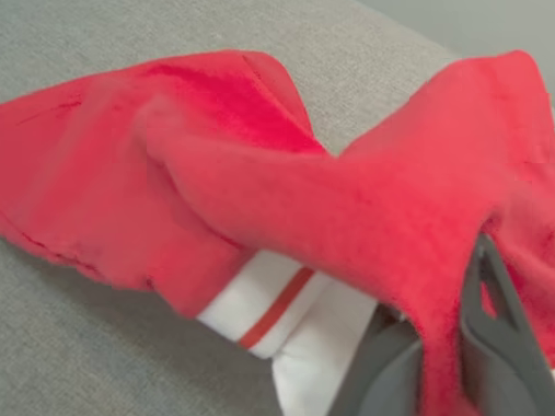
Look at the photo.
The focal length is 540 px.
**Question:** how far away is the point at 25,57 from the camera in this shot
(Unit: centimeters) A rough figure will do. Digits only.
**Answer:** 39

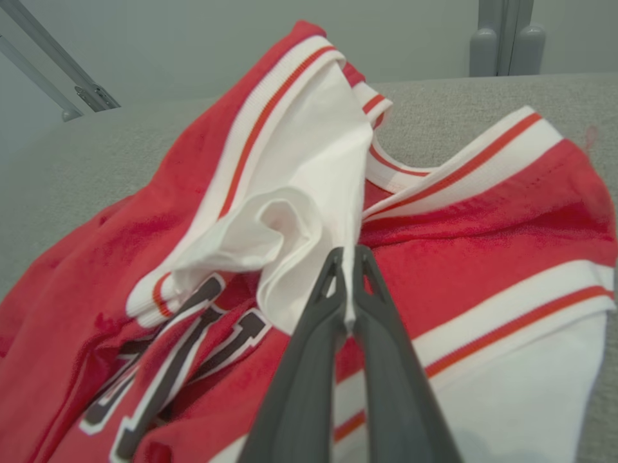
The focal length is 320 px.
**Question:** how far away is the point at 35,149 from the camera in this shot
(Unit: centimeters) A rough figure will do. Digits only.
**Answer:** 44

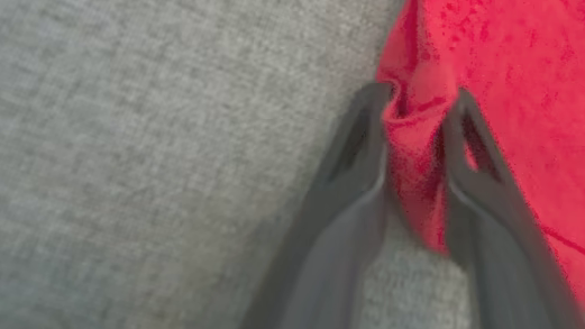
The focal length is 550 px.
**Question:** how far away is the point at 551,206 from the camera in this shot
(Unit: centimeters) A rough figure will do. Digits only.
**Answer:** 10

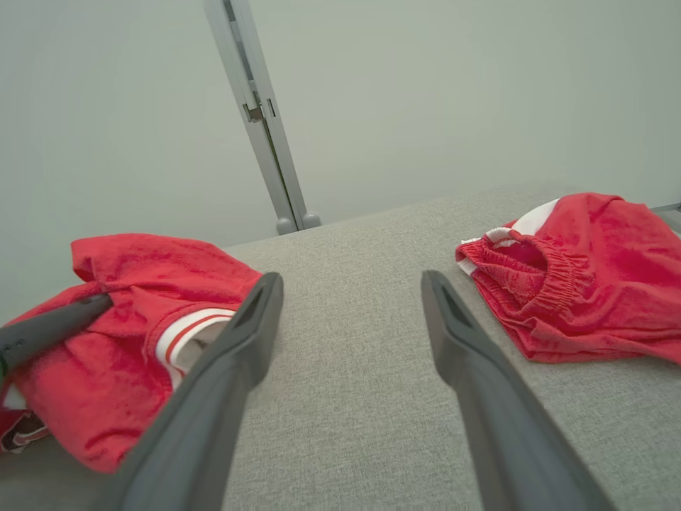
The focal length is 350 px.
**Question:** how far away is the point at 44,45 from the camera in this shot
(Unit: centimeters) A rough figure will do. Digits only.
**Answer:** 61

